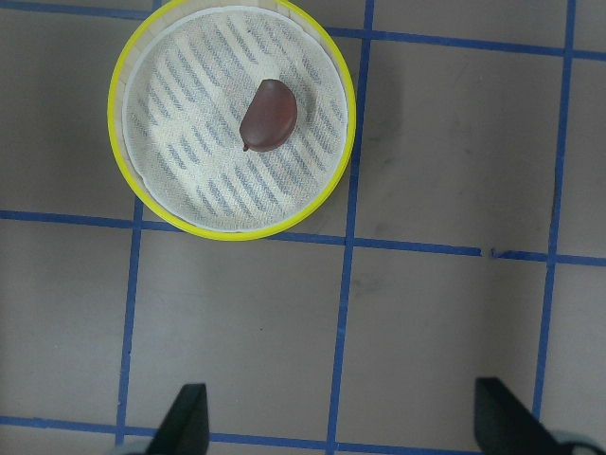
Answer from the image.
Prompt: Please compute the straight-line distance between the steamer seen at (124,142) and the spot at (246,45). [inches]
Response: 5.8 in

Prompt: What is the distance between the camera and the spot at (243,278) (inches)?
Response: 20.0 in

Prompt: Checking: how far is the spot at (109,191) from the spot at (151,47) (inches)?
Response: 7.0 in

